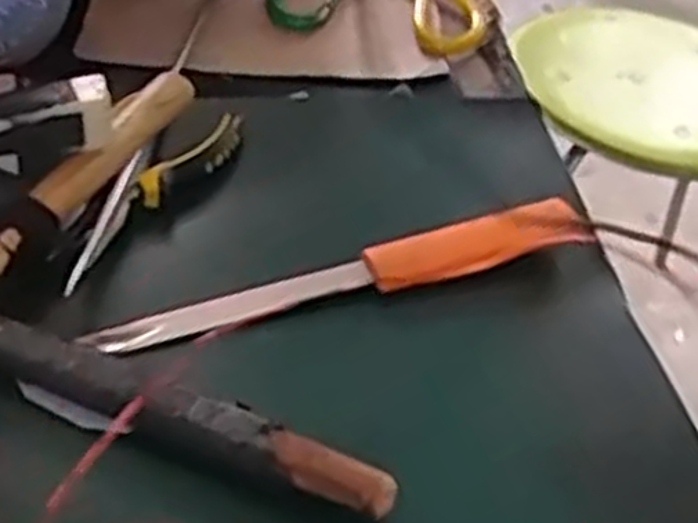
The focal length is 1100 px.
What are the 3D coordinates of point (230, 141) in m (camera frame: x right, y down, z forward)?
(-0.067, -0.068, 0.617)

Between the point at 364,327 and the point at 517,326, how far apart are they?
0.087 m

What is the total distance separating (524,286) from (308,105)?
178 mm

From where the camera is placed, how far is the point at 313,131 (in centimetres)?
65.0

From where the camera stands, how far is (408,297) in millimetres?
565

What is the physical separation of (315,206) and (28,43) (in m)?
0.209

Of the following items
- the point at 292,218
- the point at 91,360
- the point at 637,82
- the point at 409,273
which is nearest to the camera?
the point at 91,360

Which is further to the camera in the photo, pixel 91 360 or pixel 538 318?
pixel 538 318

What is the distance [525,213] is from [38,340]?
25.8 cm

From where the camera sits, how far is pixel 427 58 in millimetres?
731

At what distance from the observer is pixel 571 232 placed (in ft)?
1.914

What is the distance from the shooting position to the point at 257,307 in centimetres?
53.2

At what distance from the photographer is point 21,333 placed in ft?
1.604

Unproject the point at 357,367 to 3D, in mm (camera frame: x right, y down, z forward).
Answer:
(4, 53, 559)

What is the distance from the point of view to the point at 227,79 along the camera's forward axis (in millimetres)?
691

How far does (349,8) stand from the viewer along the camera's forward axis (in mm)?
768

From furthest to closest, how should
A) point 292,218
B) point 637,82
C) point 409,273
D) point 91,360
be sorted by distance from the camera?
1. point 637,82
2. point 292,218
3. point 409,273
4. point 91,360

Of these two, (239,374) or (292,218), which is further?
(292,218)

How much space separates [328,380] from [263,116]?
0.183m

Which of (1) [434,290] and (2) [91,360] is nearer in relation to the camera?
(2) [91,360]

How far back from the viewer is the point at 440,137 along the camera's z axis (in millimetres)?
666

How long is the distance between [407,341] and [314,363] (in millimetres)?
51

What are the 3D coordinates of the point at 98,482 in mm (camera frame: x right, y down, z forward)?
(-104, 92, 456)
